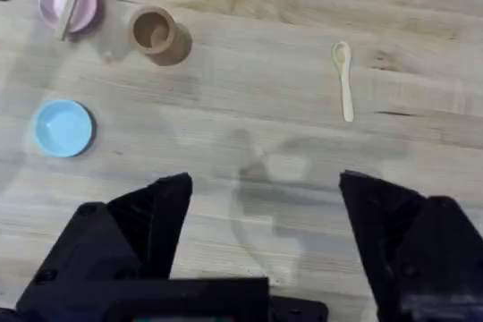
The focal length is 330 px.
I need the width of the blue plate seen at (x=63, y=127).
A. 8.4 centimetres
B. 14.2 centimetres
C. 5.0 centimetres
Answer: A
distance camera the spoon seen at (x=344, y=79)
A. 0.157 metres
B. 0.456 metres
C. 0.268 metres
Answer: B
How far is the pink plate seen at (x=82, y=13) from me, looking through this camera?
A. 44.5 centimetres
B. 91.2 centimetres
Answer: A
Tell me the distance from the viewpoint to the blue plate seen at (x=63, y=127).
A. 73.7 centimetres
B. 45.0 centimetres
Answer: B
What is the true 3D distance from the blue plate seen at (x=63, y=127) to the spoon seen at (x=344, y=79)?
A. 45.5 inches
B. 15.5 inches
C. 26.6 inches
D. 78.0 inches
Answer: B
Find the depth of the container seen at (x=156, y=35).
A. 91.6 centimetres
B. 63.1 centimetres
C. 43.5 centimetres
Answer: C
